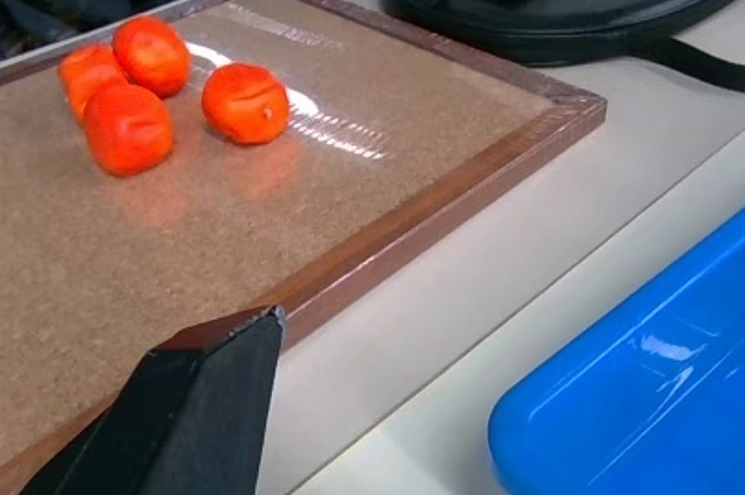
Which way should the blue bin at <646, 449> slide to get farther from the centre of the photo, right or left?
right
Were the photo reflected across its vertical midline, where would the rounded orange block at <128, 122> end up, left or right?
right
